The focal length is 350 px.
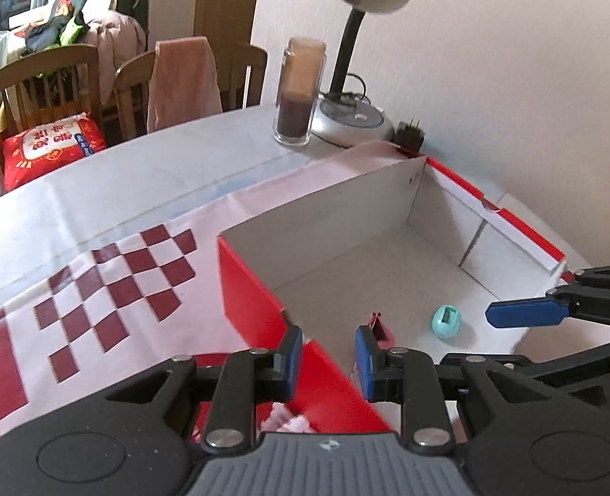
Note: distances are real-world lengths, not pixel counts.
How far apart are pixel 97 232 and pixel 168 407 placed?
0.389 m

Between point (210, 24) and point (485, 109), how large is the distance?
185.3 cm

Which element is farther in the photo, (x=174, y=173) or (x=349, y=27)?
(x=349, y=27)

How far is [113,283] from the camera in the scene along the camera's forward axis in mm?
327

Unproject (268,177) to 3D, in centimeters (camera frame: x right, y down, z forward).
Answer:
(-5.4, -10.3, 50.5)

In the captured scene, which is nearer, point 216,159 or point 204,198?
point 204,198

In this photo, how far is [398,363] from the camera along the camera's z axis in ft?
0.322

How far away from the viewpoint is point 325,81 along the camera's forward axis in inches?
33.68

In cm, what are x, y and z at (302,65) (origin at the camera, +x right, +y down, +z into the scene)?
(-0.8, -26.8, 47.4)

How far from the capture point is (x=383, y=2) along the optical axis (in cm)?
35.8

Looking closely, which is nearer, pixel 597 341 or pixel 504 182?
pixel 597 341

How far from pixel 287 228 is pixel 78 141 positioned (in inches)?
33.79

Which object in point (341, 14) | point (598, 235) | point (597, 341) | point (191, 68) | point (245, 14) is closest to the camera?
point (597, 341)

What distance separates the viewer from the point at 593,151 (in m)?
0.480

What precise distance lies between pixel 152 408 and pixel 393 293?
33.9 centimetres

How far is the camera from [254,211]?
1.463ft

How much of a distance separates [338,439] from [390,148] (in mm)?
601

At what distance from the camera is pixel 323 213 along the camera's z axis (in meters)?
0.345

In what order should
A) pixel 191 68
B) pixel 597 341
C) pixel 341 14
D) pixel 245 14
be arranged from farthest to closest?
pixel 245 14, pixel 191 68, pixel 341 14, pixel 597 341

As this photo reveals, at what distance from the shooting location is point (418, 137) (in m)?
0.595

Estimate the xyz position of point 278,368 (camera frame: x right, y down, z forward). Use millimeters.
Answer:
(-8, 35, 99)

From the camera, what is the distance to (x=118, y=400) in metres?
0.075

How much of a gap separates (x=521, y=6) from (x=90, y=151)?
1.087m
